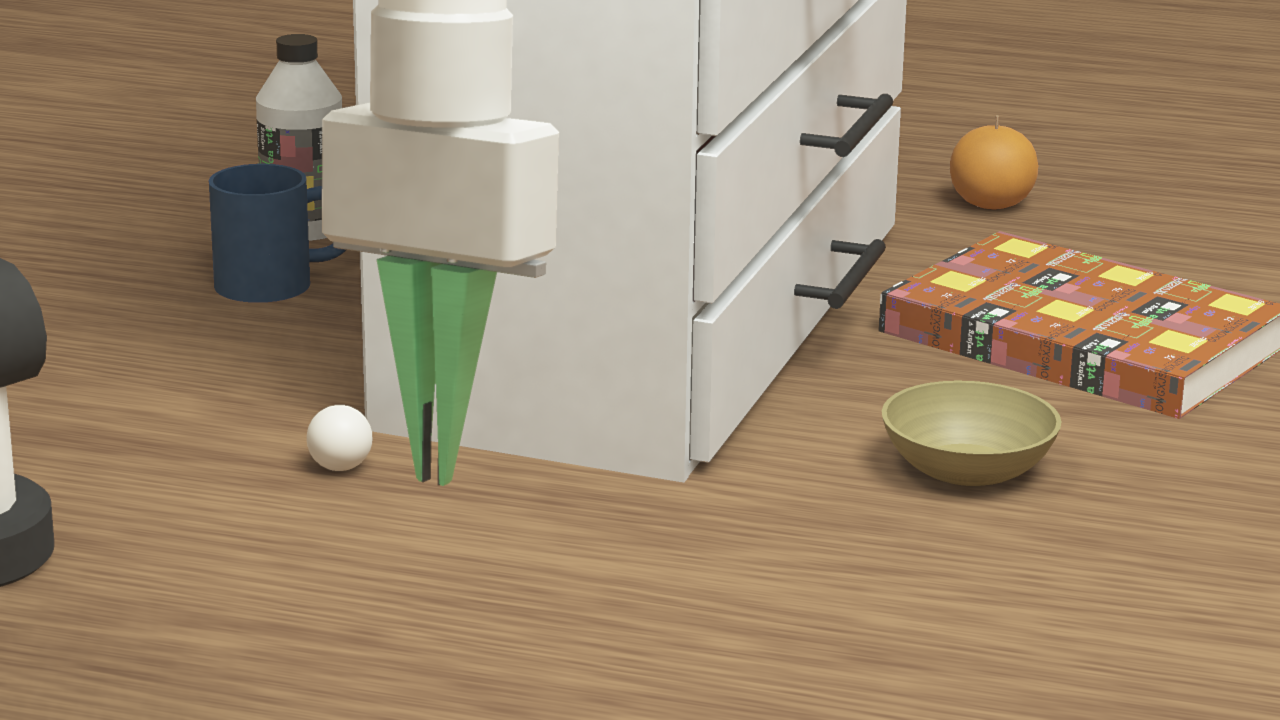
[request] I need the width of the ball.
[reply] around 0.04 m
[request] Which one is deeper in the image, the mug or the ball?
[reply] the mug
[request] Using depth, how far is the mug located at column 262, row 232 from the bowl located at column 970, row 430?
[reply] around 0.52 m
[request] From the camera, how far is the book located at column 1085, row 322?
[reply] around 1.82 m
